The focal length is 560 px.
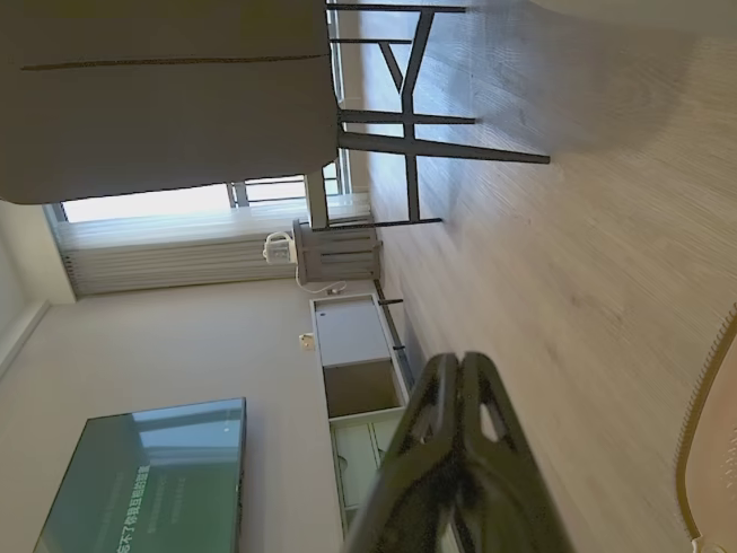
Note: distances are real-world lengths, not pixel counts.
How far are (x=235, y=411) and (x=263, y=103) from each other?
2.148m

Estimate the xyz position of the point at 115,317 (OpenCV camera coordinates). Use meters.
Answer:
(-1.579, 0.260, 3.819)

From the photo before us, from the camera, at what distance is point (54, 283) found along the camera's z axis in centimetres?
401.3

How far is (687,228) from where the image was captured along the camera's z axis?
0.677 meters

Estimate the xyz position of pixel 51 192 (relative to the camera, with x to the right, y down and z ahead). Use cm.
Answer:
(-46.9, -12.6, 91.2)

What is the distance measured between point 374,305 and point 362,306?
61 millimetres

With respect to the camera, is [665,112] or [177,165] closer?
[665,112]

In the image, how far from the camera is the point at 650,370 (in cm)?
79.1

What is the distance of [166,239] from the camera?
12.433 ft

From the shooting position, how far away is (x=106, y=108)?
88.1 centimetres

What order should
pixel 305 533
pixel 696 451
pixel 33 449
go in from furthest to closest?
pixel 33 449 > pixel 305 533 > pixel 696 451

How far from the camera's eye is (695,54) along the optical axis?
0.630 m

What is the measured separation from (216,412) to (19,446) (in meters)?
0.962

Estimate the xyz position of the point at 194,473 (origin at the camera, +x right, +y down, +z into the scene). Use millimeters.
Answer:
(-733, 845, 2534)

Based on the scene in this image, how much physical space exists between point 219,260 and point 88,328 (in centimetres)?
88.3

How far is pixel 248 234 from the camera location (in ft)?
12.267

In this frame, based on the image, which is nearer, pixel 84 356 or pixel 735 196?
pixel 735 196

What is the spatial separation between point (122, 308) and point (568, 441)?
3.425m

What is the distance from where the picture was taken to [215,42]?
0.883 m

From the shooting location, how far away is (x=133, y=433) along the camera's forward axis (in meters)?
2.819

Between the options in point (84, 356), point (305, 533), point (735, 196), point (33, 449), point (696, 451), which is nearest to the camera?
point (696, 451)

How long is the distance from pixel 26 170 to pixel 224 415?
2.097 meters

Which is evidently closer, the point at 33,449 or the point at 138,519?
the point at 138,519
